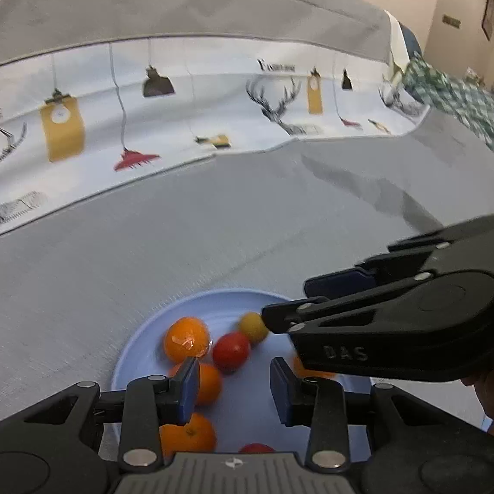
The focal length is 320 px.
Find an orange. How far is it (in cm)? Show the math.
Location: (186, 338)
Edge pixels: (163, 344), (208, 333)
Apparent span = √((208 − 163)² + (344 − 333)²) = 46 px
Real span ≈ 3.7 cm
Distance from the camera = focal length × real span ÷ apparent span = 320 × 3.7 ÷ 46 = 25.7 cm
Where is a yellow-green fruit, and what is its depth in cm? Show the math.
Location: (250, 324)
Edge pixels: (242, 315), (264, 338)
Apparent span = √((264 − 242)² + (338 − 315)²) = 32 px
Real span ≈ 2.7 cm
Distance from the camera = focal length × real span ÷ apparent span = 320 × 2.7 ÷ 32 = 27.0 cm
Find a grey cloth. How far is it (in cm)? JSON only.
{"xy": [37, 312], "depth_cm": 26.5}
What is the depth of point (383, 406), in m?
0.081
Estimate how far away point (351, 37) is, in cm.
69.7
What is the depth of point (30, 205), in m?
0.366
